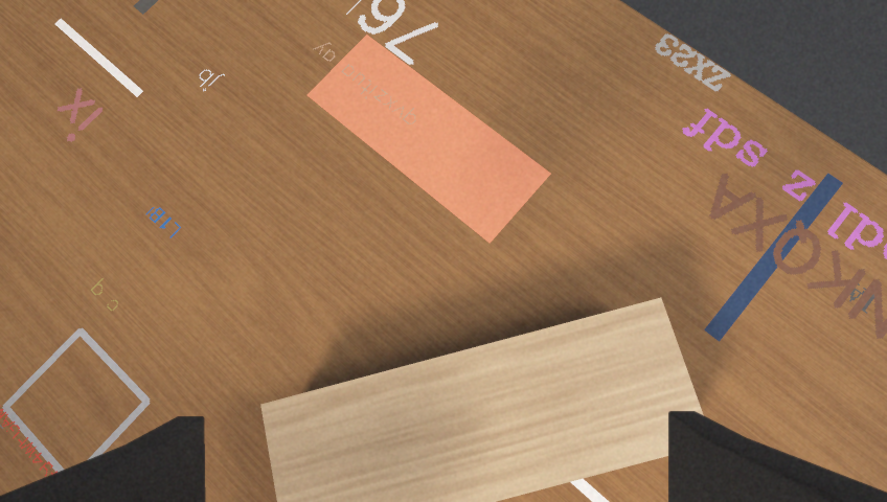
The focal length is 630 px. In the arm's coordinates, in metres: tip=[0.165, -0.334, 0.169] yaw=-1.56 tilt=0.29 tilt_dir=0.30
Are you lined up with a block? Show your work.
Block: at (489, 416)
Going straight down, the gripper lands at: (458, 451)
Error right in the image ≈ 0.010 m
Error up in the image ≈ 0.011 m
Image right, in the arm's axes = (cos(yaw), sin(yaw)) = (cos(-1.56), sin(-1.56)) = (0.011, -1.000)
Image up, in the arm's axes = (-sin(yaw), cos(yaw)) = (1.000, 0.011)
Move = error right * image right + error up * image up = 0.010 * (0.011, -1.000) + 0.011 * (1.000, 0.011) = (0.011, -0.010) m
Target = tip + move = (0.165, -0.334) + (0.011, -0.010) = (0.176, -0.344) m
Distance to move = sqrt(0.011^2 + (-0.010)^2) = 0.015 m
Lined up (within 0.02 m)? 0.015 < 0.02, so yes
